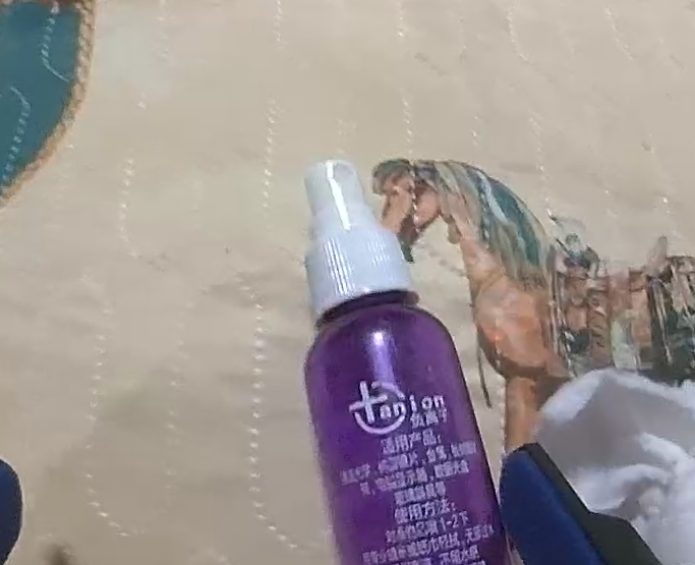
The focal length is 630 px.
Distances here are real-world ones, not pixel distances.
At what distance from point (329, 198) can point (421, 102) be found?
52 mm

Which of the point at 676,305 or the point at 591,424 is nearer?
the point at 591,424

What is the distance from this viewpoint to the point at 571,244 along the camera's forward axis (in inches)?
6.27

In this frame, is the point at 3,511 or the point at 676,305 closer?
the point at 3,511

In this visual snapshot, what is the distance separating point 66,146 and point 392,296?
10.4 cm

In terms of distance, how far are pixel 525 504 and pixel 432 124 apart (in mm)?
107

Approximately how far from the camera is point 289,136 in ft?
0.551

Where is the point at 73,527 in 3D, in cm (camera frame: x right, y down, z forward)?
(-6.0, 5.6, 12.4)

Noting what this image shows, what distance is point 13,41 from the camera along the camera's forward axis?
0.582 feet

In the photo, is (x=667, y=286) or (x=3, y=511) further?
(x=667, y=286)

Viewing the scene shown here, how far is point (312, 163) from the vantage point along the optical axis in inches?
6.50

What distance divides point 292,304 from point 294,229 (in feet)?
0.067

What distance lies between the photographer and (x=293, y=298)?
149 millimetres

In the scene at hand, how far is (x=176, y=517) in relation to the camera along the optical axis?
0.127 m

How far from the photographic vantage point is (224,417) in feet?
0.448

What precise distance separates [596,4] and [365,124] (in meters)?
0.100

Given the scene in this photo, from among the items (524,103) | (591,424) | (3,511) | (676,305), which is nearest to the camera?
(3,511)

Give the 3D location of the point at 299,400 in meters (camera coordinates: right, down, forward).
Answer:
(-0.010, 0.027, 0.139)

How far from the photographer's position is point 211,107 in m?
0.170

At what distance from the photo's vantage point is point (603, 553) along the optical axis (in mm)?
80

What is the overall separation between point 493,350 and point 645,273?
5.0cm

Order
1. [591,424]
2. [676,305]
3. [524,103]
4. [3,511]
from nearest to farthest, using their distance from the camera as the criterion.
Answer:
[3,511] < [591,424] < [676,305] < [524,103]

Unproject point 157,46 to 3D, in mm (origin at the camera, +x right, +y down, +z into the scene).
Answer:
(-57, -73, 178)
